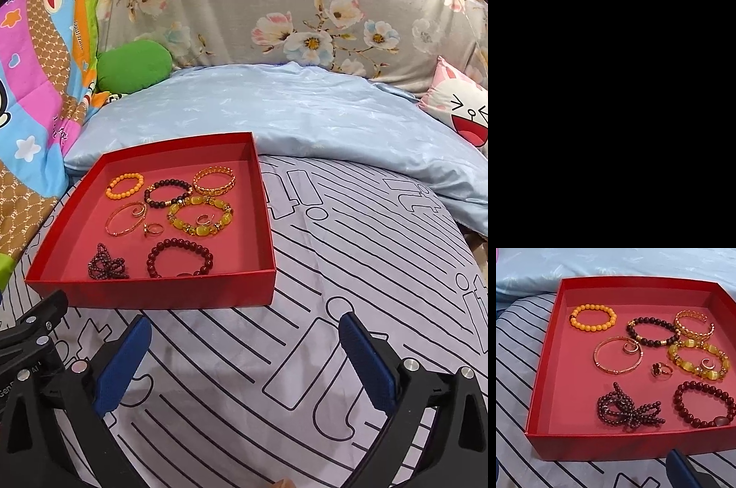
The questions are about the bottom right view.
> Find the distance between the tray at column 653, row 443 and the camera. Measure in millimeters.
It's about 147 mm away.
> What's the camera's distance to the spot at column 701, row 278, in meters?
Approximately 0.350 m.
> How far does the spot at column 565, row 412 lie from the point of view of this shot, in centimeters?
The depth is 20.2 cm.
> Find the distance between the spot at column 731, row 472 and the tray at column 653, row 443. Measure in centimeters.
About 8.8 cm.
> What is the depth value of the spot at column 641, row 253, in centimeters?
41.3 cm or so.
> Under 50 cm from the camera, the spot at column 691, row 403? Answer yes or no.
yes
